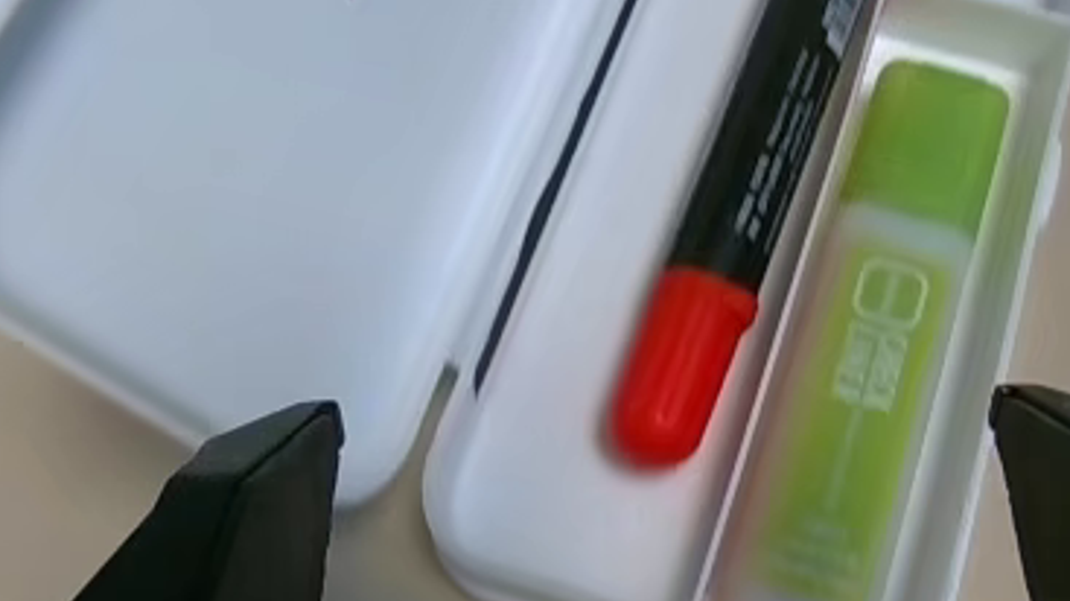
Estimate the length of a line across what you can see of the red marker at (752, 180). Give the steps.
Real span ≈ 1.6 cm
Edge pixels: (706, 162), (790, 195)
Span in pixels = sqrt((790 - 706)^2 + (195 - 162)^2) = 90 px
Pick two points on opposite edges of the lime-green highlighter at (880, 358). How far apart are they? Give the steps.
Real span ≈ 2.6 cm
Edge pixels: (794, 335), (940, 375)
Span in pixels = sqrt((940 - 794)^2 + (375 - 335)^2) = 151 px
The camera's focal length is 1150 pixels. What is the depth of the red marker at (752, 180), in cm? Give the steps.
Distance = focal length * real span / span in pixels = 1150 * 1.6 / 90 = 20.4 cm
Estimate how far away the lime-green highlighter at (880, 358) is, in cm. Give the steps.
Distance = focal length * real span / span in pixels = 1150 * 2.6 / 151 = 19.8 cm
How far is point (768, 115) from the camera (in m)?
0.21
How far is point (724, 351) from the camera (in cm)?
19.5
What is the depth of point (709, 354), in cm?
19.3
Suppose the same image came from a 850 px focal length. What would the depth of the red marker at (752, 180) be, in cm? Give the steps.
Distance = focal length * real span / span in pixels = 850 * 1.6 / 90 = 15.1 cm
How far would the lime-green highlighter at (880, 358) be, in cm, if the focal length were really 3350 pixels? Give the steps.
Distance = focal length * real span / span in pixels = 3350 * 2.6 / 151 = 57.7 cm
